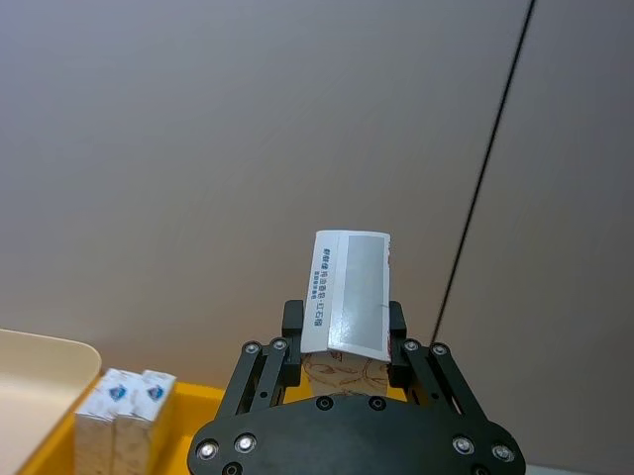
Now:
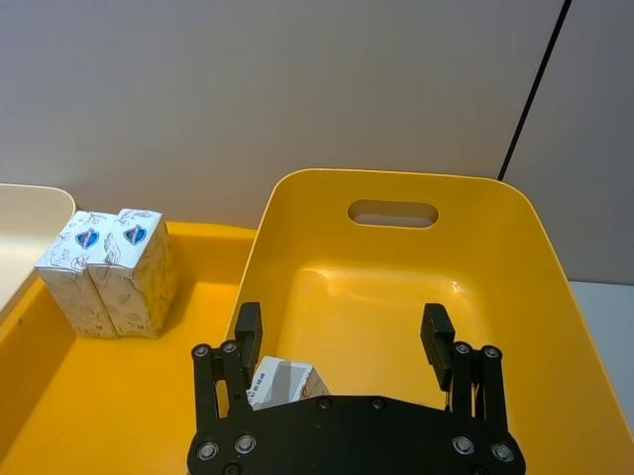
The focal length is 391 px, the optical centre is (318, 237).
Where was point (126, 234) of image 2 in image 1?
[148, 391]
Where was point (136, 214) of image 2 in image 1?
[156, 375]
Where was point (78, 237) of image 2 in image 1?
[111, 391]
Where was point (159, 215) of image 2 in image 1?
[174, 378]
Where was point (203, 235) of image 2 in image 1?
[201, 395]
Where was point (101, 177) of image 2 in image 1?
[126, 340]
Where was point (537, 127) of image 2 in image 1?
[444, 340]
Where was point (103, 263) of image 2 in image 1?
[130, 415]
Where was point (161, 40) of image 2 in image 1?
[206, 262]
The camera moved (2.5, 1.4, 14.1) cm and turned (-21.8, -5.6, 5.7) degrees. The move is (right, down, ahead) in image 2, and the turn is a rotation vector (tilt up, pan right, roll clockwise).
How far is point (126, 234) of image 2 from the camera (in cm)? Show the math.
Match in image 1: (148, 391)
Lens distortion: small
Corrected for the turn = (148, 391) rotated by (21.8, 5.6, -5.7) degrees = (210, 245)
Shift in x = 210 - 126 = 84 px
Pixels from centre = 210 - 318 = -108 px
Depth = (focal length × move right - pixels from centre × move ahead) / shift = (391 × 2.5 - (-108) × 14.1) / 84 = (977.5 - (-1522.8)) / 84 = 2500.3 / 84 = 29.8 cm
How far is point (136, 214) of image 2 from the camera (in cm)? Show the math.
Match in image 1: (156, 375)
Lens distortion: small
Corrected for the turn = (156, 375) rotated by (21.8, 5.6, -5.7) degrees = (214, 231)
Shift in x = 214 - 136 = 78 px
Pixels from centre = 214 - 318 = -104 px
Depth = (focal length × move right - pixels from centre × move ahead) / shift = (391 × 2.5 - (-104) × 14.1) / 78 = (977.5 - (-1466.4)) / 78 = 2443.9 / 78 = 31.3 cm
